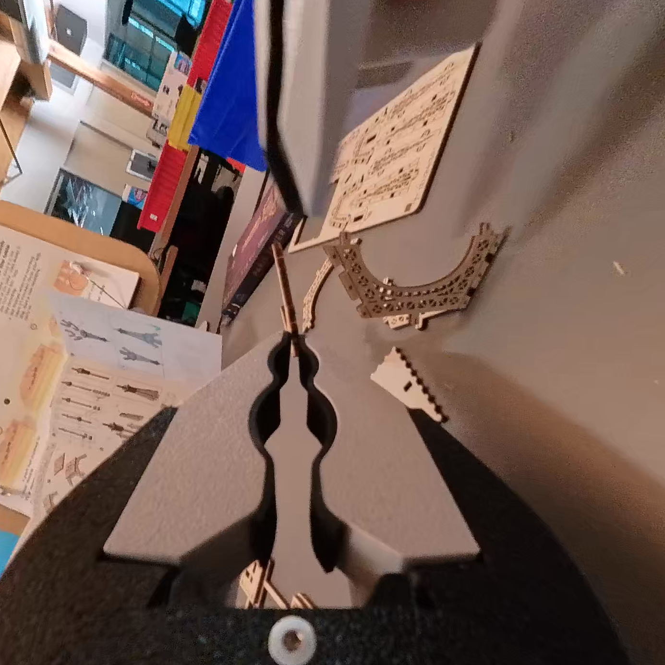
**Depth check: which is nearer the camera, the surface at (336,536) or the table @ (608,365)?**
surface at (336,536)

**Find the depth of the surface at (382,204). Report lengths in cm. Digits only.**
23.7

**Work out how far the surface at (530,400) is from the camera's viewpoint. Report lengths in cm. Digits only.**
12.2

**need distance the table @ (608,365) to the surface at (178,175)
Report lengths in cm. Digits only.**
196.1

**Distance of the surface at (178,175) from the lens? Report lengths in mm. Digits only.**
1769

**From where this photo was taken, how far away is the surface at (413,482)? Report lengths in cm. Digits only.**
7.6

